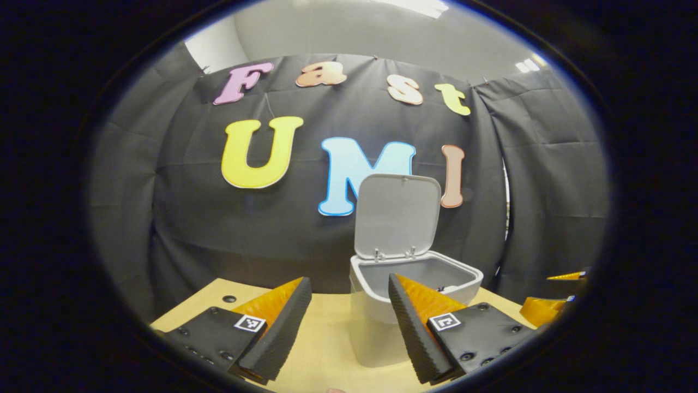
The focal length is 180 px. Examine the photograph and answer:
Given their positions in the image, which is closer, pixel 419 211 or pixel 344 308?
pixel 419 211

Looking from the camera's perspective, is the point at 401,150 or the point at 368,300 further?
the point at 401,150

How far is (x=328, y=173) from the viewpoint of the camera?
69.0 cm

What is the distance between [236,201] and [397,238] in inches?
25.18

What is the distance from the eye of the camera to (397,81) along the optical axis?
0.733 metres

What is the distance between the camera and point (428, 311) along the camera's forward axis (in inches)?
2.99

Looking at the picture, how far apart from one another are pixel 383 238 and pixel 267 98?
870mm

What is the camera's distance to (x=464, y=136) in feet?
2.589

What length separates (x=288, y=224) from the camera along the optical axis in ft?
2.188

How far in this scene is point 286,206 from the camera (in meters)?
0.665

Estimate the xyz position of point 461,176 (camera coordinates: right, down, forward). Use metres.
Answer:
(0.586, -0.148, 0.758)

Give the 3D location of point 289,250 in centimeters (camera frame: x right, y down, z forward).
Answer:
(-24.0, 23.3, 67.0)

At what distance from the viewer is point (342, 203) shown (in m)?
0.692

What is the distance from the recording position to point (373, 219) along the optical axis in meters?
0.438

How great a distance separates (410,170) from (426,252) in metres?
0.424

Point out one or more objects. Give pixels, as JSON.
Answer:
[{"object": "bin", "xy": [396, 271]}]

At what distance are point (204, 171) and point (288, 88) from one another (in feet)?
2.004

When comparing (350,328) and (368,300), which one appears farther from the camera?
(350,328)
